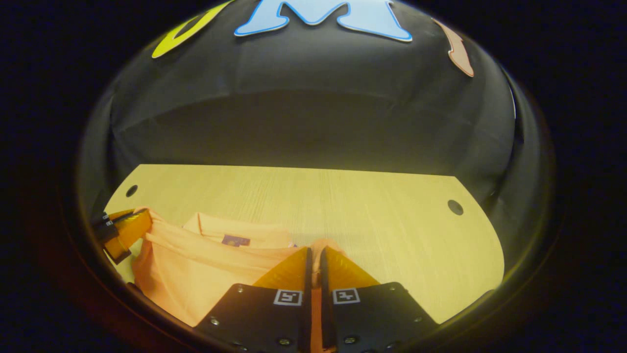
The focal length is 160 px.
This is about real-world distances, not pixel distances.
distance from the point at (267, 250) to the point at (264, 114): 10.2 in
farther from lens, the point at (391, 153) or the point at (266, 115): the point at (391, 153)
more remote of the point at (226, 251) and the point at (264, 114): the point at (264, 114)
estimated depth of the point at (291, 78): 8.6 in
